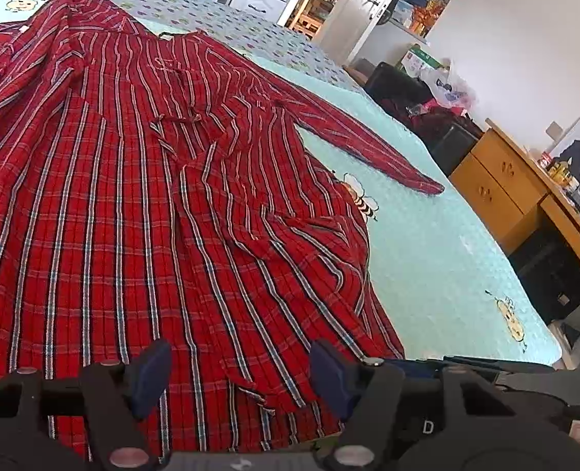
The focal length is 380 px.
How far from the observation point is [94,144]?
36.6 cm

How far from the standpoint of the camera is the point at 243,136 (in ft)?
1.64

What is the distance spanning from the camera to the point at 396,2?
2.66m

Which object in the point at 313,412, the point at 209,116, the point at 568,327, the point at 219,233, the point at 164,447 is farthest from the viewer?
the point at 568,327

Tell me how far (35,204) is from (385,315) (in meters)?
0.36

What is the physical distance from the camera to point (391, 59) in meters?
2.70

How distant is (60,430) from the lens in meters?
0.17

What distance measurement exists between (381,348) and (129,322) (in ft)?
0.77

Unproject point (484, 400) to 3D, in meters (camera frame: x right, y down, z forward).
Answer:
(0.047, 0.038, 0.077)

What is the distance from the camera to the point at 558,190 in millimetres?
1242

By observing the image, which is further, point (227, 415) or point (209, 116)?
point (209, 116)

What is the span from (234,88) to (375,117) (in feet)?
1.96

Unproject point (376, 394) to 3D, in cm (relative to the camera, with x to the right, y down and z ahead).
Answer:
(2.0, 3.5, 8.0)

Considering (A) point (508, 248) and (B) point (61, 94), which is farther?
(A) point (508, 248)

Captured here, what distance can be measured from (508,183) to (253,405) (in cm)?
159.5

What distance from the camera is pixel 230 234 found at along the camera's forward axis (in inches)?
14.28

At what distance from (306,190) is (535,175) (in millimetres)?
1352

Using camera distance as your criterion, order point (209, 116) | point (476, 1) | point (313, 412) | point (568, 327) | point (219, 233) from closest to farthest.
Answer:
point (313, 412) → point (219, 233) → point (209, 116) → point (568, 327) → point (476, 1)

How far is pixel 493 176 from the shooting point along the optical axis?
153.4 cm

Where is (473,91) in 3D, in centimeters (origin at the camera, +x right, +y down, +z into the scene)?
(121.4, -93.6, 218.6)

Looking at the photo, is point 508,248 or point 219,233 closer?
point 219,233

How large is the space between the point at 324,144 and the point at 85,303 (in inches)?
21.87

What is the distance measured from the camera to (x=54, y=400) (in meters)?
0.07
